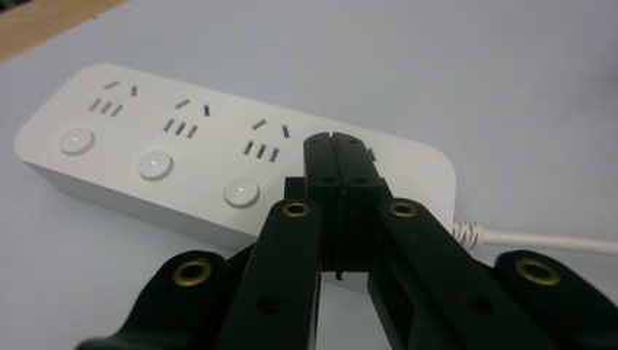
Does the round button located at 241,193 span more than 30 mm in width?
no
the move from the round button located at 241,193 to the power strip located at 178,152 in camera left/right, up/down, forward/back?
left 32 mm; up 18 mm; forward 12 mm
